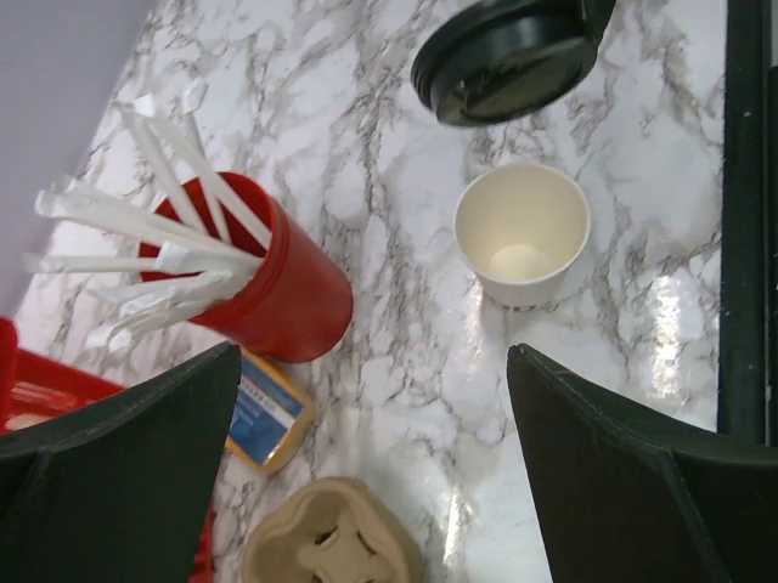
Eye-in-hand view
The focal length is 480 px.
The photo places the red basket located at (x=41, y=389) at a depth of twenty-six centimetres.
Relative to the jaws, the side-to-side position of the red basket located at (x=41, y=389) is nineteen centimetres to the left.
